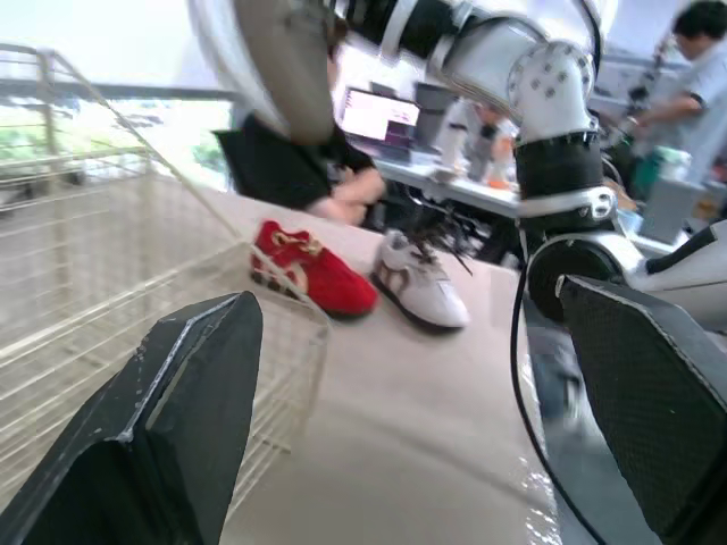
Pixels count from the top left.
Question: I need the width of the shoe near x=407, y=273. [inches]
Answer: roughly 3 inches

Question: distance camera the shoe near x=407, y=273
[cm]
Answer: Close to 51 centimetres.

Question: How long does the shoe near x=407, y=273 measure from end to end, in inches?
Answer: 5 inches end to end.

